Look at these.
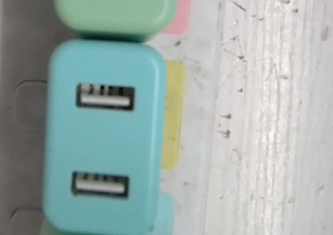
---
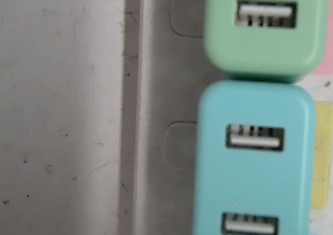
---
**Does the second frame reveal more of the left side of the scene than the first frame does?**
yes

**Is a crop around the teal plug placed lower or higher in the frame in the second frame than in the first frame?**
lower

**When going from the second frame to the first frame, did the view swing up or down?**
down

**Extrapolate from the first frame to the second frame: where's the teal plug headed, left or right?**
right

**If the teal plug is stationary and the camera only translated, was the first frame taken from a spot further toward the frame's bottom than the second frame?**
yes

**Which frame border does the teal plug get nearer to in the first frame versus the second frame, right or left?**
left

